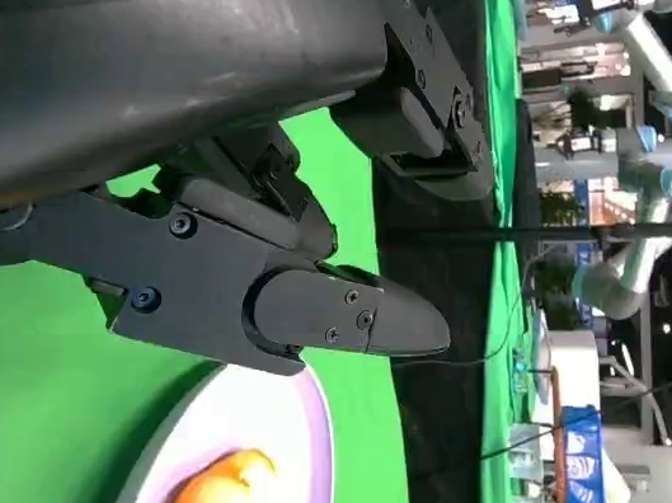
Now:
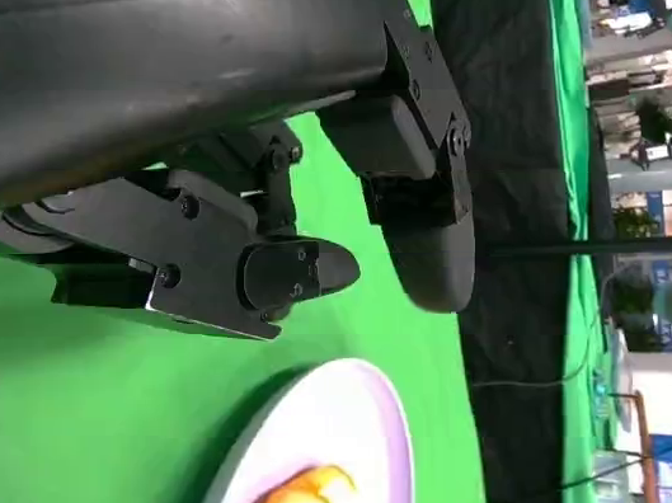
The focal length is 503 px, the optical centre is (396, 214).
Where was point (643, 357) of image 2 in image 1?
[561, 335]
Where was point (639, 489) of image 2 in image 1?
[550, 457]
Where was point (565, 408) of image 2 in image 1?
[486, 385]
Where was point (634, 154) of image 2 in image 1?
[560, 144]
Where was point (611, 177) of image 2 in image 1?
[539, 165]
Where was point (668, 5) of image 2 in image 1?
[595, 6]
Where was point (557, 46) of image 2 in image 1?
[490, 40]
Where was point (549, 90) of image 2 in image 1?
[481, 82]
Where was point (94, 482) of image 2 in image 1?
[6, 479]
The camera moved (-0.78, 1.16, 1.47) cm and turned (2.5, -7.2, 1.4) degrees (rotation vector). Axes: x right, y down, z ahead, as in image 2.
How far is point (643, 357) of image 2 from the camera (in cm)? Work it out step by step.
Same point in image 1: (561, 335)
Lens distortion: small
Without the rotation = (561, 335) rotated by (-2.5, 7.2, -1.4) degrees = (640, 360)
Shift in x = 640 - 643 = -3 px, too small to triangulate
Depth ≈ 216.4 cm
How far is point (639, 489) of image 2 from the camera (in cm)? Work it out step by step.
Same point in image 1: (550, 457)
Lens distortion: too large to triangulate
Depth ≈ 89.7 cm
